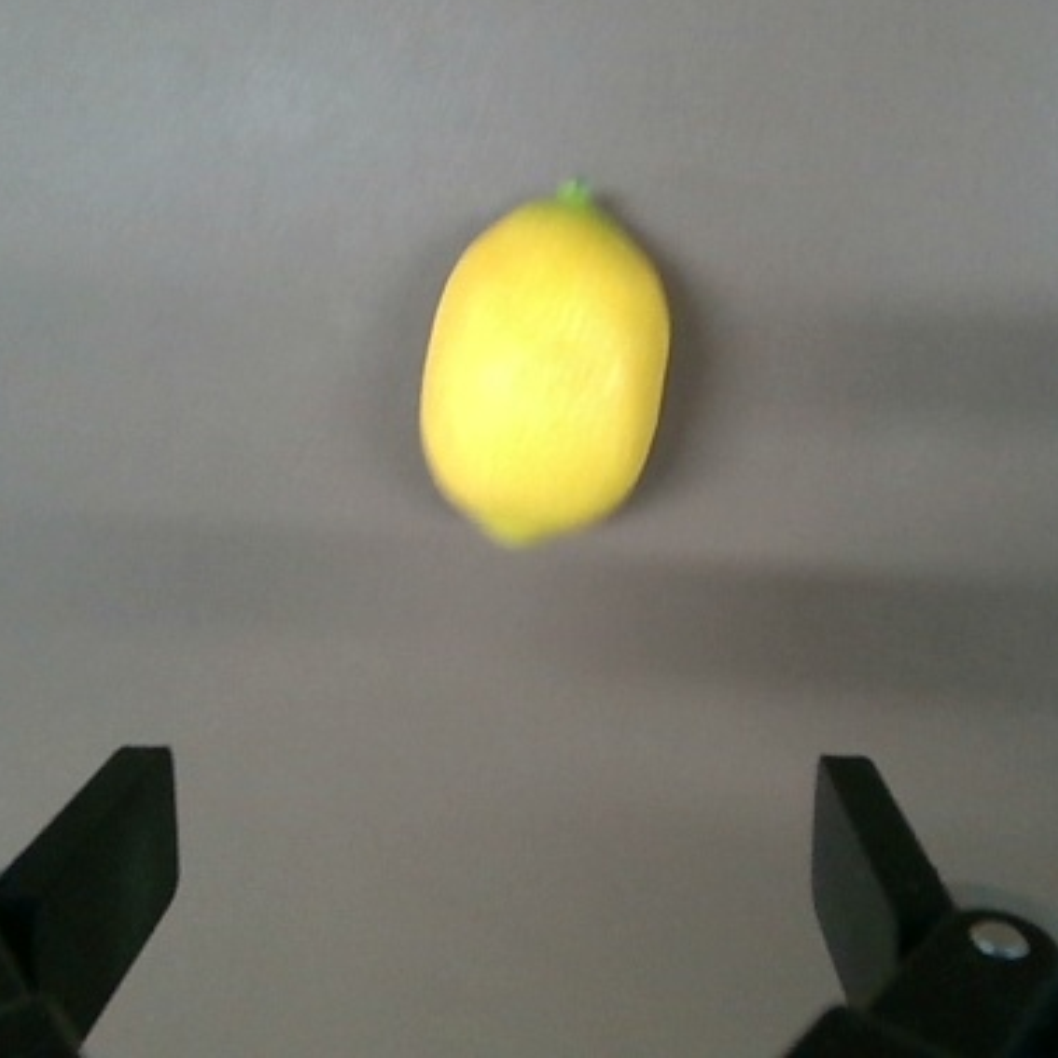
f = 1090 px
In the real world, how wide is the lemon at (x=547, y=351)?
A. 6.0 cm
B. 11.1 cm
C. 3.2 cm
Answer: A.
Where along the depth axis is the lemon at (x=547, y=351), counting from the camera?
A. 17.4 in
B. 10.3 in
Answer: B.
